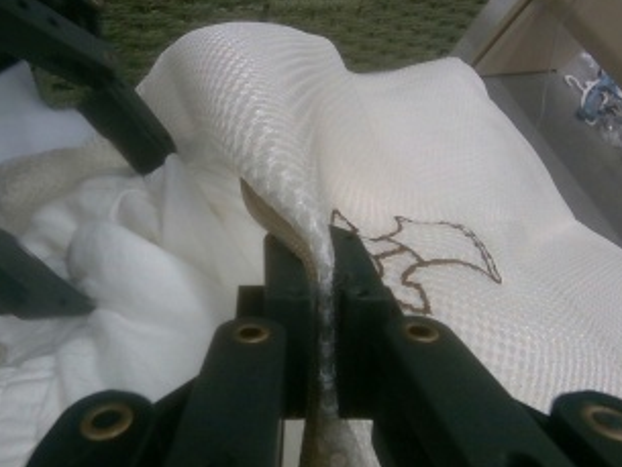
Q: What distance separates the surface at (506, 82) from the surface at (264, 200)?
A: Measured in 3D, the distance from the surface at (506, 82) to the surface at (264, 200) is 1678 mm.
Q: Checking: how far is the surface at (514, 427) from my camera right now?
A: The range from the camera to the surface at (514, 427) is 54 mm.
Q: What is the true 3D distance from the surface at (588, 47) to the surface at (262, 300)?
A: The surface at (588, 47) and the surface at (262, 300) are 1563 mm apart.
Q: does the surface at (262, 300) exceed 50 mm in distance from the camera
A: Yes
